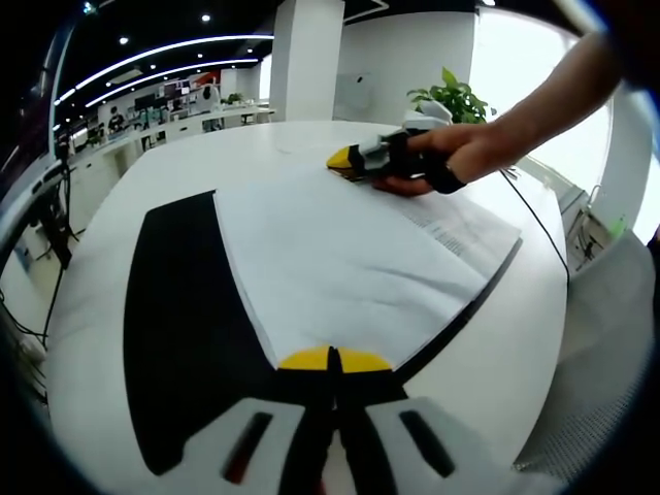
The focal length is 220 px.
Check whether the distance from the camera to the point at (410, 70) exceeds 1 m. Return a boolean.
true

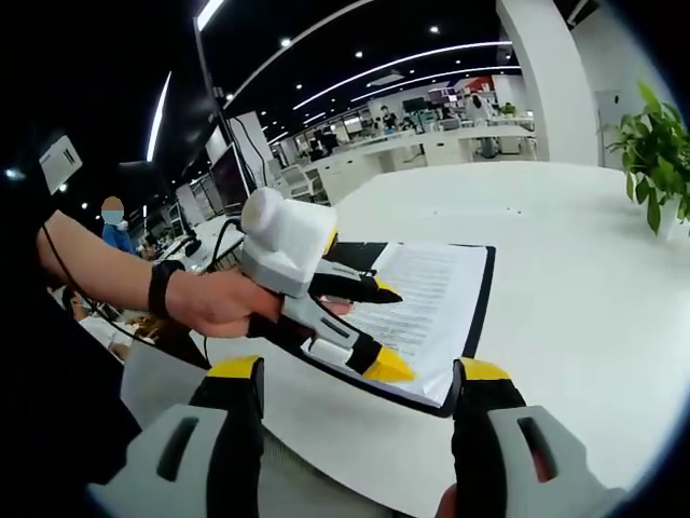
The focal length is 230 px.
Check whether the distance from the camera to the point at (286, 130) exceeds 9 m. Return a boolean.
false

